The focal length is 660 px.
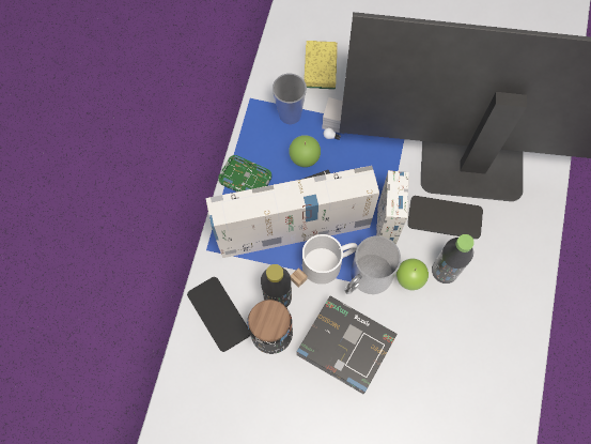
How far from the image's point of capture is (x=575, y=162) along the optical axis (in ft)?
6.966

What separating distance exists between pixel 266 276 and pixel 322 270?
18.7 cm

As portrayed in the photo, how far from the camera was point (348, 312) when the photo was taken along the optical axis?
125.3 cm

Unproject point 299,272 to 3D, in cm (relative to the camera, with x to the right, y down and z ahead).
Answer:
(0.8, 10.0, 130.1)

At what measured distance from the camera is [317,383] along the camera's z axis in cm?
124.6

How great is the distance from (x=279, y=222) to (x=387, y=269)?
258mm

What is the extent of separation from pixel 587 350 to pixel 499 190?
2.673 ft

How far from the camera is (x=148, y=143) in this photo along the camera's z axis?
84.75 inches

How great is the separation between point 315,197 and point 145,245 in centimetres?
98.1

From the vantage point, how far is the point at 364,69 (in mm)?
1140

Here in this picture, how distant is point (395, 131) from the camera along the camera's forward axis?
1323 millimetres

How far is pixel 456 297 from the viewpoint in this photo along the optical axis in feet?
4.282

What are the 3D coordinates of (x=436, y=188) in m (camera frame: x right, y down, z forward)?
(0.298, -0.070, 1.381)

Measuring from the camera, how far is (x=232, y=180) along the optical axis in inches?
55.00

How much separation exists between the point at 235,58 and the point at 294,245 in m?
1.117

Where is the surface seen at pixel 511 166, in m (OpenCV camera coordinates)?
(0.464, -0.120, 1.399)

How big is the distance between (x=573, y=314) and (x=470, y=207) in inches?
31.72

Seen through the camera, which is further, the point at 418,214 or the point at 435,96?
the point at 418,214

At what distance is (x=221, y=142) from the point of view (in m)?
2.153
